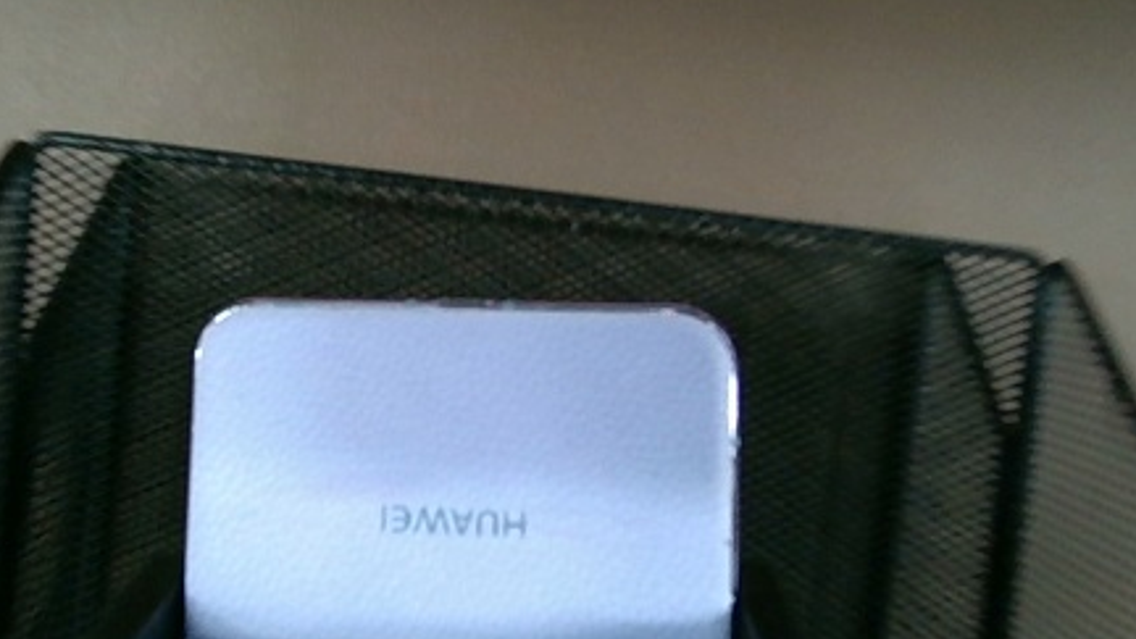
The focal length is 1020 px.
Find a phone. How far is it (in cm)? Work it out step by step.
Position in the image: (464, 506)
Endpoints: (185, 576), (735, 584)
Size in pixels = √((735 − 185)² + (584 − 576)²) = 550 px
Physical size ≈ 7.3 cm
Distance from the camera = focal length × physical size / size in pixels = 1020 × 7.3 / 550 = 13.5 cm
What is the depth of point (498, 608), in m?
0.13
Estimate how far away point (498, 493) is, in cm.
13.4
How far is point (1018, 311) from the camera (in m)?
0.26
